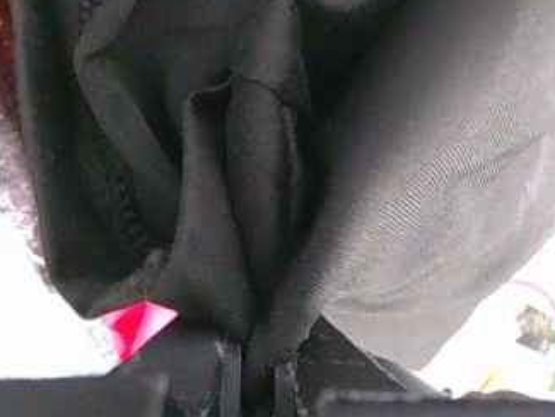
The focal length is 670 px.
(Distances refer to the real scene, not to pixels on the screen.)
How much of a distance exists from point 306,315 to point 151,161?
0.143 ft

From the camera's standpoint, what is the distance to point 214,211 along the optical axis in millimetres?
102

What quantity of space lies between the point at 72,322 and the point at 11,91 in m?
0.084

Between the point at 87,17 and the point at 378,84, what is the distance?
4.9cm

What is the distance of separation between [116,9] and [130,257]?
0.178 ft

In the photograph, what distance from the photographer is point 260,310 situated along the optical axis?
102 millimetres

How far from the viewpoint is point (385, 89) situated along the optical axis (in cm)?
10.3

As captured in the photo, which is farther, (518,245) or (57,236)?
(518,245)

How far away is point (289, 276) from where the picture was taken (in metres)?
0.101

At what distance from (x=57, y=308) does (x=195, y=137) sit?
0.113m

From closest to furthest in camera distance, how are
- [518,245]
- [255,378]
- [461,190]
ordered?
[255,378]
[461,190]
[518,245]

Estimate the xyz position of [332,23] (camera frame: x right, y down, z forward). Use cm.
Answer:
(0.9, -3.0, 10.8)

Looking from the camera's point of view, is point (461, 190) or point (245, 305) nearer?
point (245, 305)

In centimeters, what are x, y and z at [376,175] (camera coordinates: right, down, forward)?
(1.5, -0.5, 10.0)

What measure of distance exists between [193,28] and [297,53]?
19 millimetres

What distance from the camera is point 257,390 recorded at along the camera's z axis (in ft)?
0.322

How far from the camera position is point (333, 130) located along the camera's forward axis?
10.7cm

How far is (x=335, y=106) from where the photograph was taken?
111 mm

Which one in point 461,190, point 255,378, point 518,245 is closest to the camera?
point 255,378

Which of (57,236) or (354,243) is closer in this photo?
(354,243)

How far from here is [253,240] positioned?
103 millimetres

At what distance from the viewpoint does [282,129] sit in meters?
0.104

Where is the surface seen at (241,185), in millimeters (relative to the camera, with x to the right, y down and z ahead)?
(-6, -4, 103)
